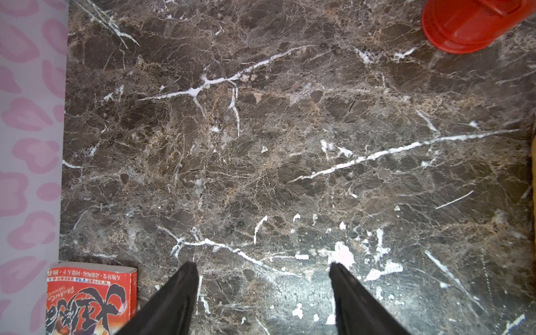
**Question:** Operator question: how far should I jog the arm left/right and up/down to center on the red book? Answer in mm. Format: JSON Count left and up as positive.
**Answer:** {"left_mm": 264, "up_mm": -222}

**Question:** How far forward until the jaws are level with the red book? Answer in mm. Format: JSON
**Answer:** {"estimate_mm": 108}

